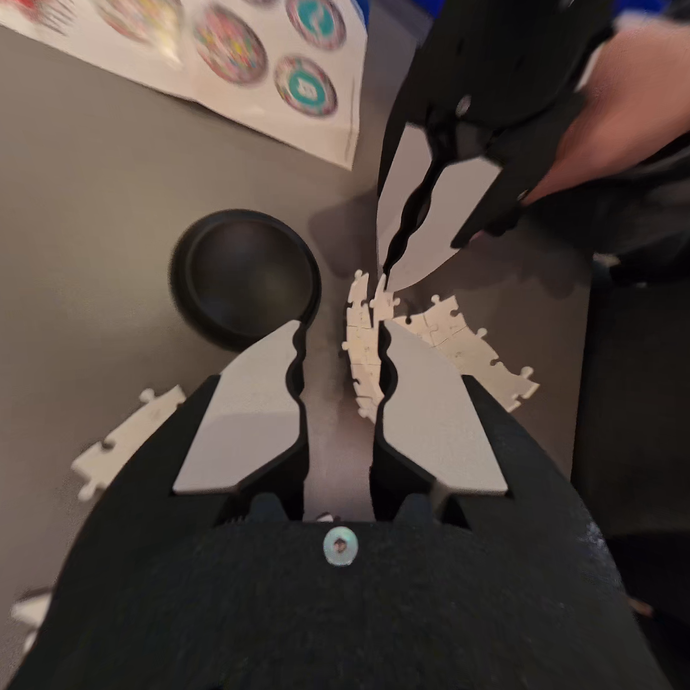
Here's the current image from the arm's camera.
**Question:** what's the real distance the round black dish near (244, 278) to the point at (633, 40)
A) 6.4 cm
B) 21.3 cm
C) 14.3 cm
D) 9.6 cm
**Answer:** B) 21.3 cm

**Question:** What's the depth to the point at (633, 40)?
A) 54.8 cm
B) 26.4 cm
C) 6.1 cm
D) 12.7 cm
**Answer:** D) 12.7 cm

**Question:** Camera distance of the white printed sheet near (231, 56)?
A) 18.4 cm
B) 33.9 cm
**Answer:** A) 18.4 cm

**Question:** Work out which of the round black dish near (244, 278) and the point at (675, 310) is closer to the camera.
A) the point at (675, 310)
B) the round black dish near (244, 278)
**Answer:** B) the round black dish near (244, 278)

